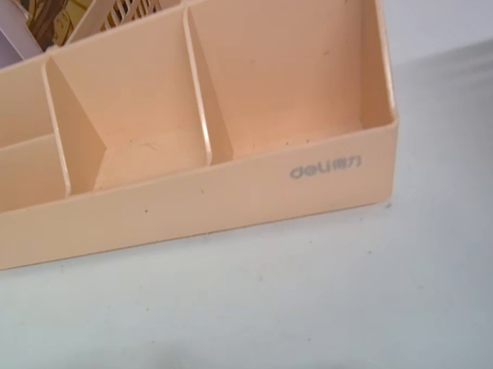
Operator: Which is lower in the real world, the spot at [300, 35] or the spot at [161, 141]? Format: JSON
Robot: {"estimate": "spot at [161, 141]"}
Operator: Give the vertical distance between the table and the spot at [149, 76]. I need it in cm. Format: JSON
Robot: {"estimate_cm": 6.9}
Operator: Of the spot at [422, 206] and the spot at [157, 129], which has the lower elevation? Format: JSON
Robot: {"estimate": "spot at [422, 206]"}
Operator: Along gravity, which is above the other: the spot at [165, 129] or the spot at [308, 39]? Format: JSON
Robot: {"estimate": "spot at [308, 39]"}
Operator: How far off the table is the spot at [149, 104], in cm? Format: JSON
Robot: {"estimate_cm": 5.4}
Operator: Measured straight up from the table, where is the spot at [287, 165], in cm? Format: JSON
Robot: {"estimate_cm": 3.9}
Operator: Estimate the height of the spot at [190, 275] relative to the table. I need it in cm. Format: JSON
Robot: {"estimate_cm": 0.0}
